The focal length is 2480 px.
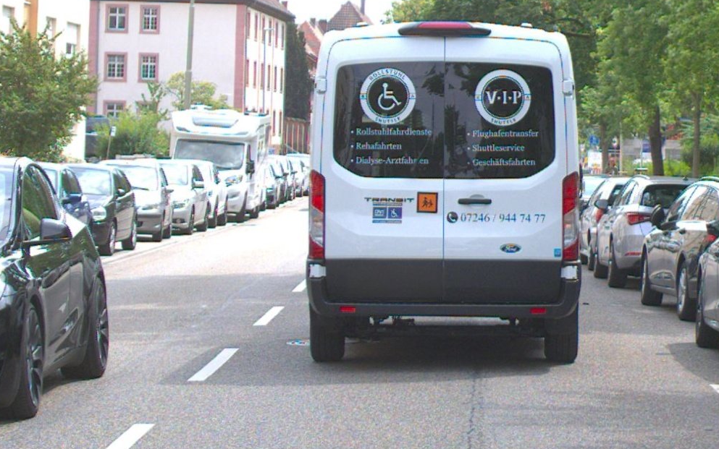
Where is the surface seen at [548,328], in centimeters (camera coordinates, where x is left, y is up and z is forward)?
(-137, -75, 1793)

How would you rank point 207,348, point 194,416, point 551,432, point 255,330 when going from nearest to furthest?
1. point 551,432
2. point 194,416
3. point 207,348
4. point 255,330

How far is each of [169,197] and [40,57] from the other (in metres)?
25.8

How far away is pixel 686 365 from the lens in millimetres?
18879

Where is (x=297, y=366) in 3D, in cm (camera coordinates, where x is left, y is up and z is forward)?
(45, -105, 1841)

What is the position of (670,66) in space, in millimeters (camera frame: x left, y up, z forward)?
(-7451, 3772, 59063)

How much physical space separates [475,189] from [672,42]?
42082 mm

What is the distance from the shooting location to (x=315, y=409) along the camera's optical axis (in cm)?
1529

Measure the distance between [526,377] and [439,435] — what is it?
3.59 metres

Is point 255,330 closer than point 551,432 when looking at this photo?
No

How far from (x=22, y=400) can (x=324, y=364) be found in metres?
3.20

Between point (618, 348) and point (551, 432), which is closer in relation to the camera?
point (551, 432)

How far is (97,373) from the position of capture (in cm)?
1810

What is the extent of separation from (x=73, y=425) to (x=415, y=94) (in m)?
3.94

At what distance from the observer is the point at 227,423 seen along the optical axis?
14435 mm

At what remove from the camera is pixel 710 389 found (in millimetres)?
16908

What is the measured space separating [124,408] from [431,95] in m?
3.32

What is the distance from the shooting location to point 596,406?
50.5 ft

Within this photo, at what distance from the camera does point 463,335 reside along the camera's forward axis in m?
18.2

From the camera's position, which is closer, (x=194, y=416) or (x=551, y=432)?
(x=551, y=432)

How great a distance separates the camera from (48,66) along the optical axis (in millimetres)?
71843

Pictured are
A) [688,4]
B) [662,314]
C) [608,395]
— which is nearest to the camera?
[608,395]

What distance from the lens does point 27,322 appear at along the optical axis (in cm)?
1500
